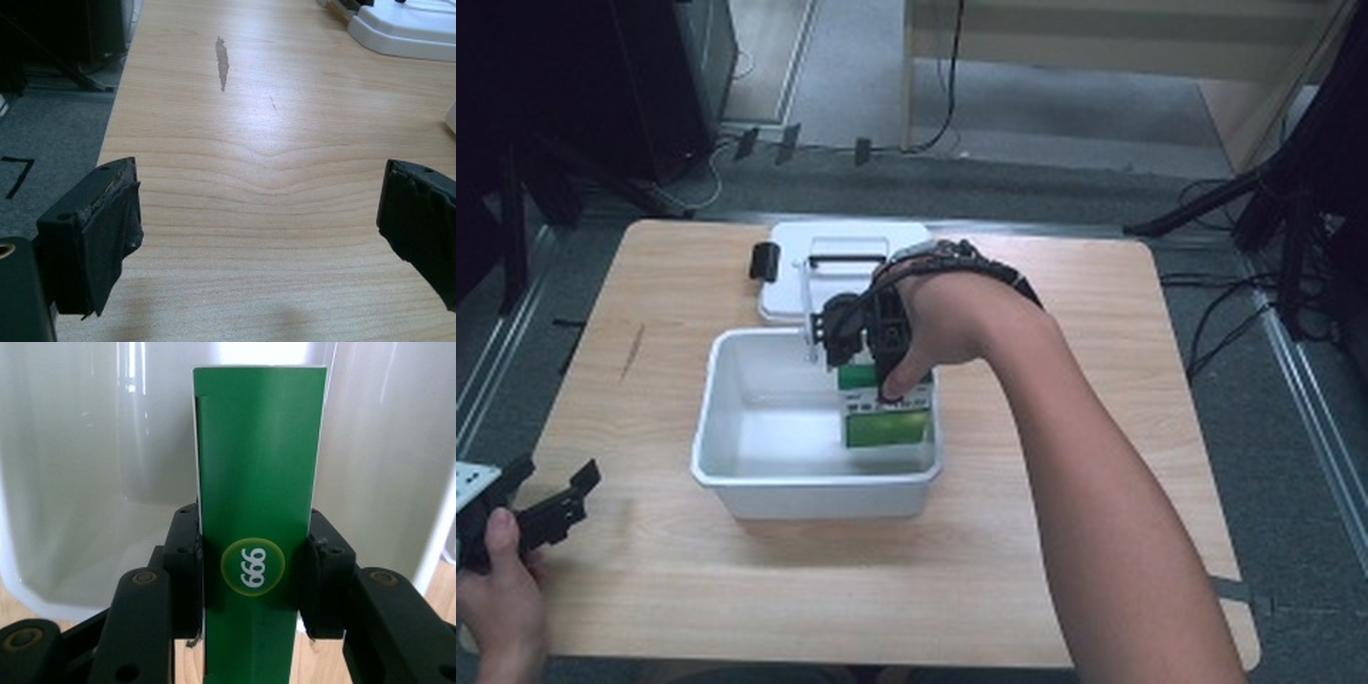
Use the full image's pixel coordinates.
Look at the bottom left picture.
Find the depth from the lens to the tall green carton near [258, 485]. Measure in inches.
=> 3.2 in
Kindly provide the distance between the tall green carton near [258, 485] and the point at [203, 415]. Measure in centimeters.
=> 2.3 cm
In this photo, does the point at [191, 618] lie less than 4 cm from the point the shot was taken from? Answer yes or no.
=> No
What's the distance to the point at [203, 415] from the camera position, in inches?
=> 3.0 in
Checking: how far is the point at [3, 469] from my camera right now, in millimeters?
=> 112 mm
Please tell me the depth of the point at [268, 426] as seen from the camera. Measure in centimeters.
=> 7.7 cm
